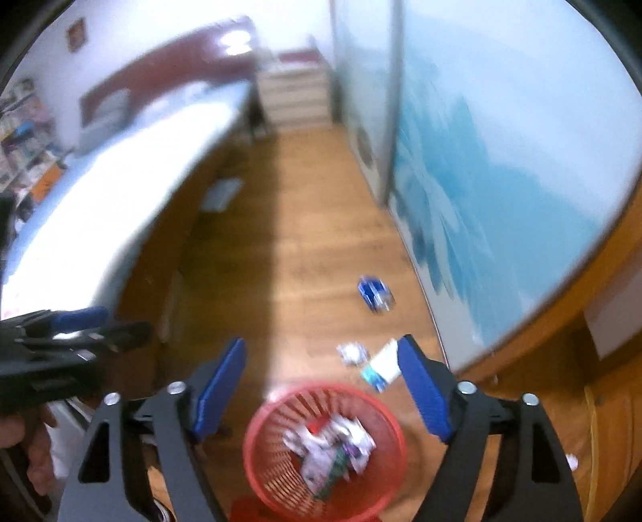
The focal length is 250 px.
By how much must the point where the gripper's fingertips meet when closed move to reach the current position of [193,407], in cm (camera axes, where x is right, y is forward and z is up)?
(-4.5, -6.2, -0.9)

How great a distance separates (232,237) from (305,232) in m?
0.323

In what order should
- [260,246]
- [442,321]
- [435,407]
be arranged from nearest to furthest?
[435,407]
[442,321]
[260,246]

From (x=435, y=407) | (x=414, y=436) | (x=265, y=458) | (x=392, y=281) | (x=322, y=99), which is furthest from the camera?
(x=322, y=99)

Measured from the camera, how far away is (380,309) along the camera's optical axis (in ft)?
2.491

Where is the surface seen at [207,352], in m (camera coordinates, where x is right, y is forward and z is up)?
(-0.366, 0.708, -0.251)

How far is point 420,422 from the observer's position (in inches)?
21.55

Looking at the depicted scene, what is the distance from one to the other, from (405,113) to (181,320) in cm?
104.6

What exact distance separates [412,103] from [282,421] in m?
0.884

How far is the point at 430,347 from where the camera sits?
0.674 meters

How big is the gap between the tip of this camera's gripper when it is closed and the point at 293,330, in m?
0.634

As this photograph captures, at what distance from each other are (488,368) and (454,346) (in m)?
0.153

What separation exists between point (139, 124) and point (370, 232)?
1688mm

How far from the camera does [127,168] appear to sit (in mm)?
541

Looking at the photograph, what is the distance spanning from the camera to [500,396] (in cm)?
54.3

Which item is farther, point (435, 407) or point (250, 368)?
point (250, 368)

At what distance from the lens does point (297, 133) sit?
5.392 feet

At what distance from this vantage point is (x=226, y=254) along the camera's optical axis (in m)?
0.951

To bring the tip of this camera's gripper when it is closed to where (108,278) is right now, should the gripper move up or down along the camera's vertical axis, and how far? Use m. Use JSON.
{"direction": "up", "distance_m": 0.031}

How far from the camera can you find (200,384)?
0.078m

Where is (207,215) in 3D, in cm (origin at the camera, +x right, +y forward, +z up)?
(-56.9, 112.1, 30.0)

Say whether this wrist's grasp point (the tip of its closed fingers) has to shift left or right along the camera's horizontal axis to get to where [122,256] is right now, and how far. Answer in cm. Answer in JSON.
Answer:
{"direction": "left", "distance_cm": 31.2}

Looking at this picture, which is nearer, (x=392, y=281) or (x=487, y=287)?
(x=487, y=287)

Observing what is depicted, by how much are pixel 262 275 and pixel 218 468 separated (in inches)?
26.48

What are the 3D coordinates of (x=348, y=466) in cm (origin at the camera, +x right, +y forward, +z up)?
(6.2, 41.6, -42.2)

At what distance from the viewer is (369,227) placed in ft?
3.236

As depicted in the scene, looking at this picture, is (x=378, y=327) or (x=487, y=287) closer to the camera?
(x=487, y=287)
